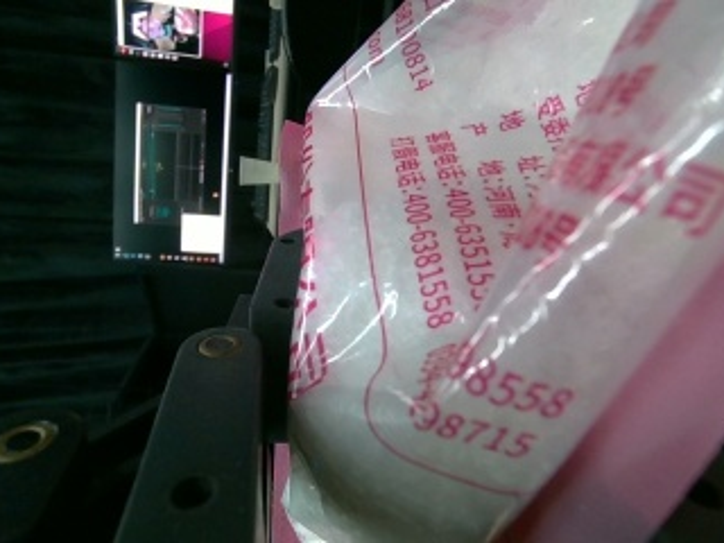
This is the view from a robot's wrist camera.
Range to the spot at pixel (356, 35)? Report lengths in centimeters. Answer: 128.3 centimeters
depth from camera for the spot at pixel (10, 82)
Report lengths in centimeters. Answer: 200.7 centimeters
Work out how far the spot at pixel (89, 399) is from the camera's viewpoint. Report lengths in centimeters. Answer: 227.3 centimeters
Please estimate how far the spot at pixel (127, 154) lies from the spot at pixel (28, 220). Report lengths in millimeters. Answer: 636 millimeters
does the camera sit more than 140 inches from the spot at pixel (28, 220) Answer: no
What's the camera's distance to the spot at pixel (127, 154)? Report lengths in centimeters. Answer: 190.3 centimeters
